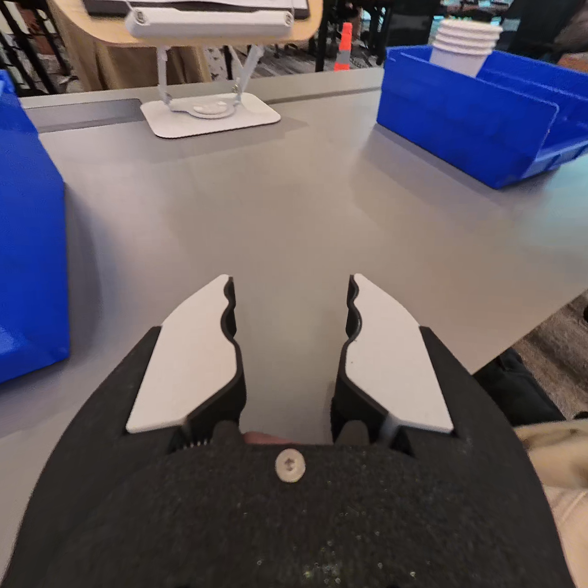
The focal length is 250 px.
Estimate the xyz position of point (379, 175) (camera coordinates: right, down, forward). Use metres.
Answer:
(0.125, -0.173, 0.361)

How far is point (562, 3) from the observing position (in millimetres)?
1394

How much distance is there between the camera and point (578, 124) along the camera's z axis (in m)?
0.386

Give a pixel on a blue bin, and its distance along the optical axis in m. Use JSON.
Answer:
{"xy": [461, 127], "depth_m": 0.354}

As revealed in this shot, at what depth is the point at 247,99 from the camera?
51.1 centimetres

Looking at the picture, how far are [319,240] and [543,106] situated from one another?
28.9 cm

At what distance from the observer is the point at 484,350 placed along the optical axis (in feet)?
0.661

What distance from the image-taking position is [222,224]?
0.912ft

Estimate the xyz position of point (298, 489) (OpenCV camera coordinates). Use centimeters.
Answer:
(0.1, 3.6, 4.6)

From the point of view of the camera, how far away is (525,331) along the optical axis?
21.4 cm

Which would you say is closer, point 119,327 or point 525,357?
point 119,327

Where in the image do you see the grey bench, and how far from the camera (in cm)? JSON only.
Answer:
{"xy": [286, 197], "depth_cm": 31.7}

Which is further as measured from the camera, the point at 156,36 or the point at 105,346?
the point at 156,36

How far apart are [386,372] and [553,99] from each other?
2.006 feet

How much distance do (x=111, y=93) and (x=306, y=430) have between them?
2.312 ft

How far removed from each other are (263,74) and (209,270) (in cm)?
400.6

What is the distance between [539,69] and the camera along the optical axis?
402 mm

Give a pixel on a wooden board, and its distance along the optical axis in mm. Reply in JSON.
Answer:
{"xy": [110, 29], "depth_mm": 278}

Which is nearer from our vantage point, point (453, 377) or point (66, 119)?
point (453, 377)

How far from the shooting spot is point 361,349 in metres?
0.080
